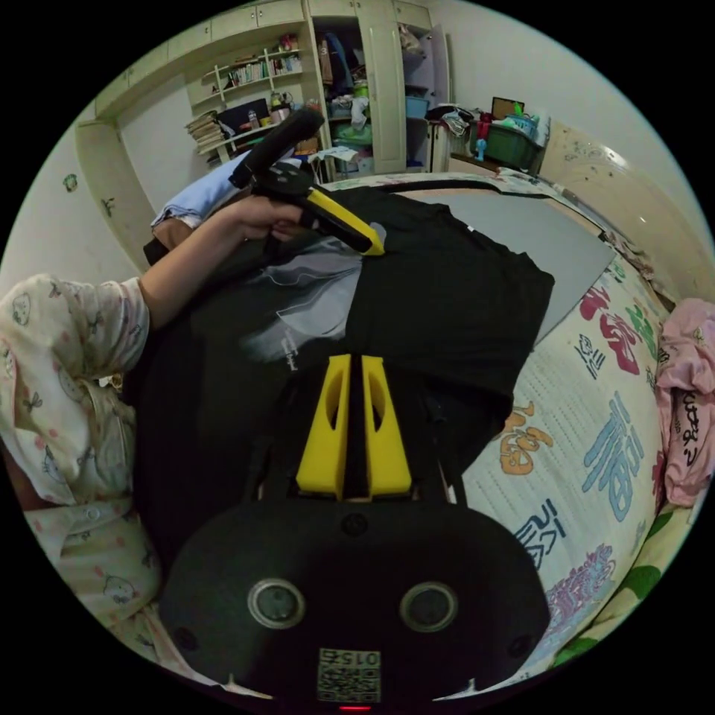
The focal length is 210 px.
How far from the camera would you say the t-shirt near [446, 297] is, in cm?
33.6 cm

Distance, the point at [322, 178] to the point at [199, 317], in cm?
322.3 cm

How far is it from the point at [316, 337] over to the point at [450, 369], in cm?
19.9 cm

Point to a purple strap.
No purple strap in this image

